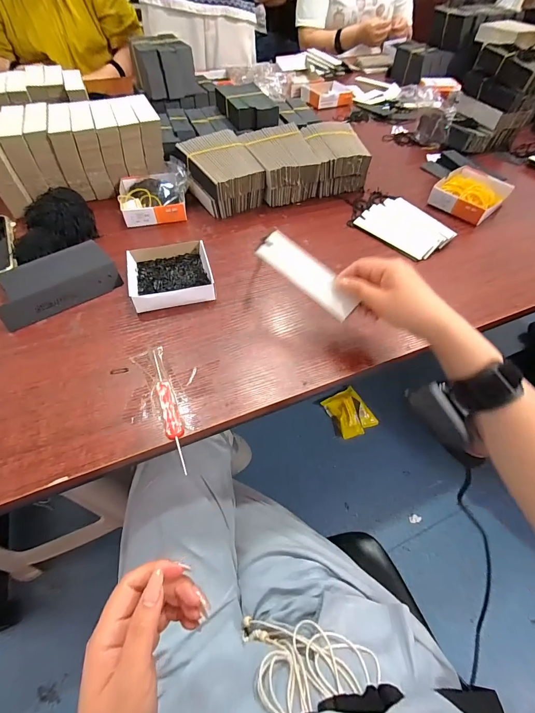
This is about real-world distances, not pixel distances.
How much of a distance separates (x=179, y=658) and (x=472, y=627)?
880mm

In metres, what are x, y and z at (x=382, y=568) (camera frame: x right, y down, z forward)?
(0.183, 0.339, 0.507)

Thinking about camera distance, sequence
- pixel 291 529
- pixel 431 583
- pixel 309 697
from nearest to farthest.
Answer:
pixel 309 697 → pixel 291 529 → pixel 431 583

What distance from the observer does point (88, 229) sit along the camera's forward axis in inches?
19.23

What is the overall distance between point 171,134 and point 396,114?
1.977ft

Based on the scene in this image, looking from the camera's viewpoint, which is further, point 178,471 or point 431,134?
point 431,134

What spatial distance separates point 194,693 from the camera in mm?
292

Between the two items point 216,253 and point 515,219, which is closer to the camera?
point 216,253

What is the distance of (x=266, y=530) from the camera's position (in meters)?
0.440

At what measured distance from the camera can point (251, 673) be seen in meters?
0.303

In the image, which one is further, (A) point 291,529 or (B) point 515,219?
(B) point 515,219

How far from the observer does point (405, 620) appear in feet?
1.142

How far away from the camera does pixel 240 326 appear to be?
39.5cm

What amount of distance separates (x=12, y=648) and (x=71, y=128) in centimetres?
116.9

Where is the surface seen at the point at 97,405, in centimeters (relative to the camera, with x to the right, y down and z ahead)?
(-17.6, 5.1, 33.0)

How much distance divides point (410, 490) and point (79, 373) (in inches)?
38.89

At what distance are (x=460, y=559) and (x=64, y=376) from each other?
107.1cm

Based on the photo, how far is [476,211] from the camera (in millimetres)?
527

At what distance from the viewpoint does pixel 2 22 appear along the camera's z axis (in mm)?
946

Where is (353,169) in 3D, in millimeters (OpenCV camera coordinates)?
(150, -325, 551)

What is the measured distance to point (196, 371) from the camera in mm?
357

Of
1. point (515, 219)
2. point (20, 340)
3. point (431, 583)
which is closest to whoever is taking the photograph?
point (20, 340)

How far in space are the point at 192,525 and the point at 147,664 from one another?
19.9 centimetres
